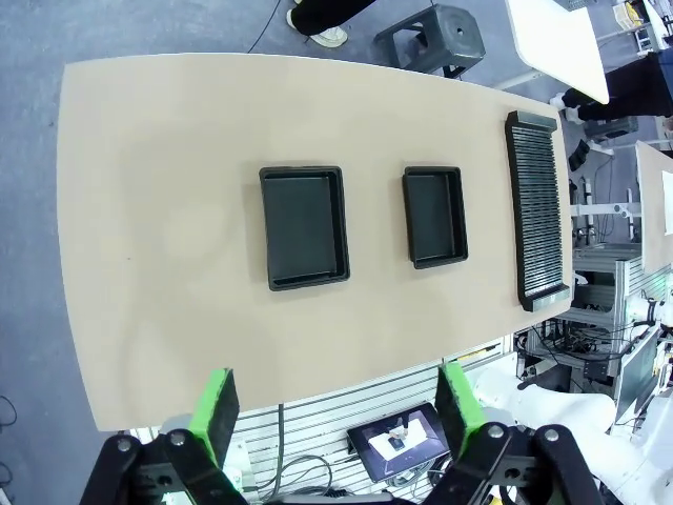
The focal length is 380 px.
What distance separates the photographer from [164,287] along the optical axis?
53.3 cm

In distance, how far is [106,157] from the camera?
482 millimetres

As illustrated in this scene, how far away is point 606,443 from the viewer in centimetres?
60.0

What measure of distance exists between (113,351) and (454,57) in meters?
1.545

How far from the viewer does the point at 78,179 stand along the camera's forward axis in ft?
1.529

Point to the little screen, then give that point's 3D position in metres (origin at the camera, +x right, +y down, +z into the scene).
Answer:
[405, 443], at (0.163, 0.443, 0.820)

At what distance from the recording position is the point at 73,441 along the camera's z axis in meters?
1.159

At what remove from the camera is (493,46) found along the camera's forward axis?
6.522ft

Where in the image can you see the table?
(159, 210)

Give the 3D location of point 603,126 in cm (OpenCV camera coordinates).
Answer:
(212.9, -104.6, 237.4)

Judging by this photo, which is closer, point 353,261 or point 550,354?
point 353,261

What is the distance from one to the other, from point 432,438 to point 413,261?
469 millimetres

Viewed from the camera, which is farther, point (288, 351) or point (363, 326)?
point (363, 326)

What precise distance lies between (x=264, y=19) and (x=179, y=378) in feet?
4.887

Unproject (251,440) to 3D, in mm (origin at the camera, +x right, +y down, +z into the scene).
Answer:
(-184, 395, 740)

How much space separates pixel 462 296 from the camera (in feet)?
2.552

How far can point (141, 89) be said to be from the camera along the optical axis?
49.5 centimetres

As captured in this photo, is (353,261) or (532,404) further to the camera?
(532,404)

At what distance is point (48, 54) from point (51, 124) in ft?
1.037
